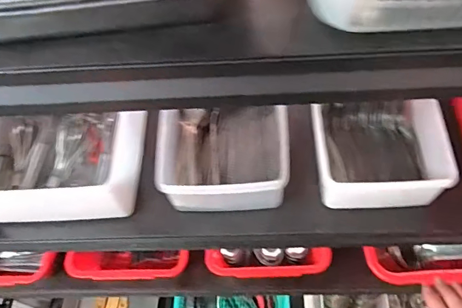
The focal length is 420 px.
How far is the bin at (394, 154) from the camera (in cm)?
59.4
